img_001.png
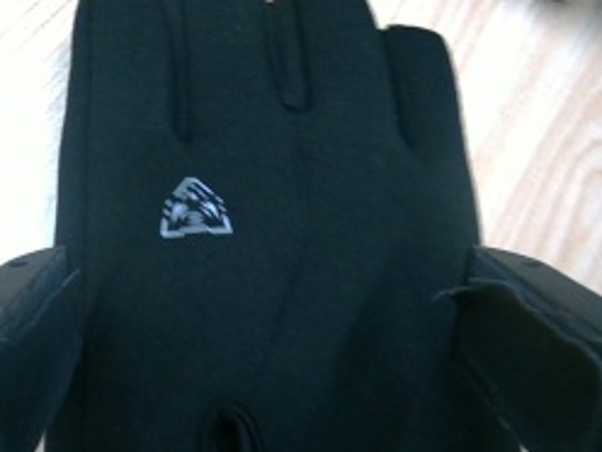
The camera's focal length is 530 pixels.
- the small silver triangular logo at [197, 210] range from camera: 13.2 centimetres
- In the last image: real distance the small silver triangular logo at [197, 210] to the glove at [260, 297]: 2.8 centimetres
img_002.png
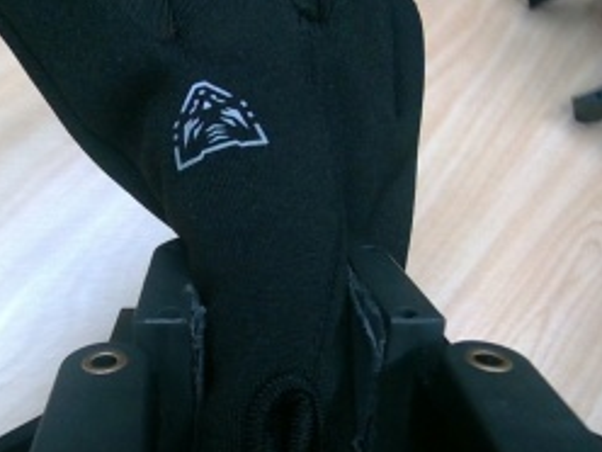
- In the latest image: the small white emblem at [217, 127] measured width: 1.4 centimetres
